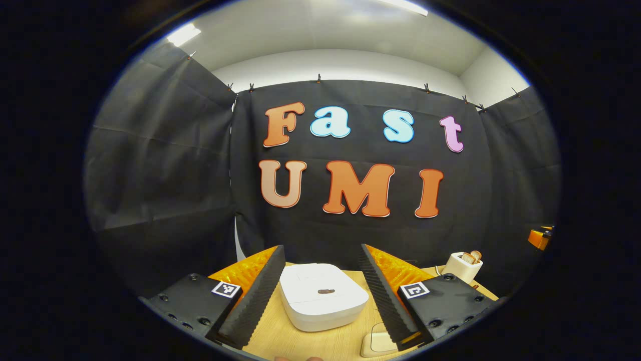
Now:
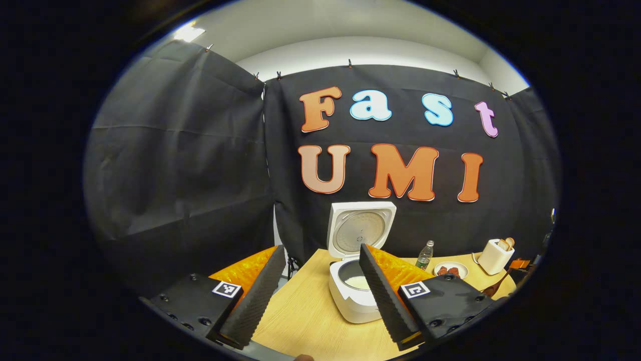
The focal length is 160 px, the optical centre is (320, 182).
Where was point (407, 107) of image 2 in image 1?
[367, 123]
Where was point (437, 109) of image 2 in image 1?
[397, 125]
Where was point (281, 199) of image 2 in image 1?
[241, 211]
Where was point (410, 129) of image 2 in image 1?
[368, 146]
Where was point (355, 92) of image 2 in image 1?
[318, 108]
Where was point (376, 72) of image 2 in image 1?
[343, 88]
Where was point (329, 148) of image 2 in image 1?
[287, 164]
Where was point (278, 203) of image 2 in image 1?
[239, 215]
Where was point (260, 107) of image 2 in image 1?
[228, 119]
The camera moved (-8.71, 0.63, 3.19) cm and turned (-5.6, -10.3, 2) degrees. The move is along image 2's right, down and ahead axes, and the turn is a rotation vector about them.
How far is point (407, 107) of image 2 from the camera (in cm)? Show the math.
Same point in image 1: (367, 123)
Lens distortion: too large to triangulate
Depth by eye ≈ 70.3 cm
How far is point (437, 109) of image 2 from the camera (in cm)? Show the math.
Same point in image 1: (397, 125)
Lens distortion: too large to triangulate
Depth by eye ≈ 63.4 cm
